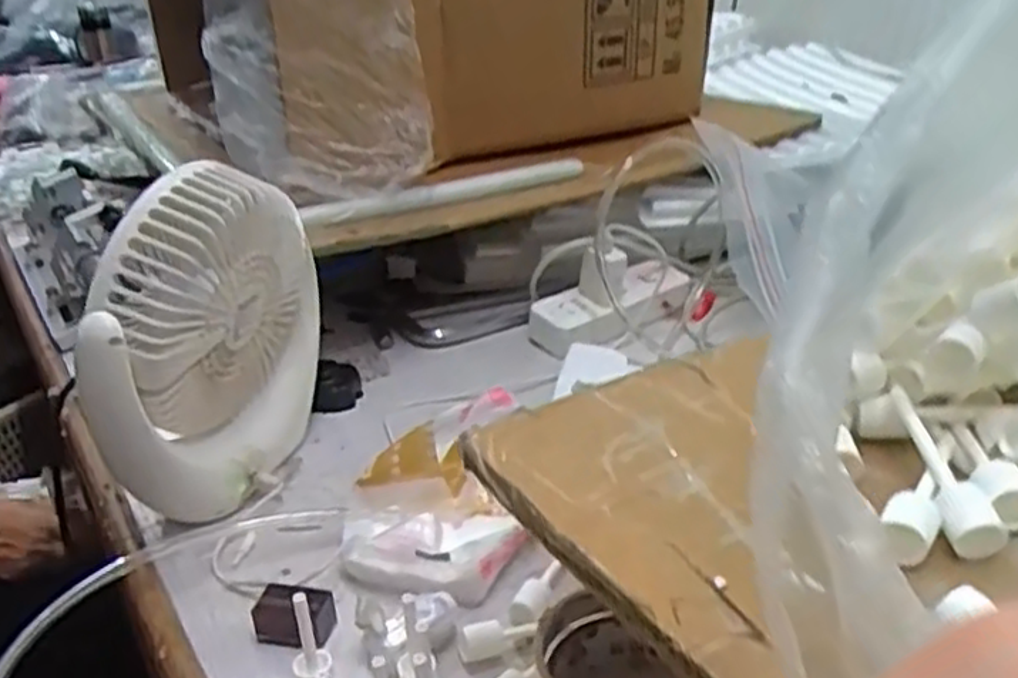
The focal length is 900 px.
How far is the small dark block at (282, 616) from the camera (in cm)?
49.3
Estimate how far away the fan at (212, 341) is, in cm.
58.0
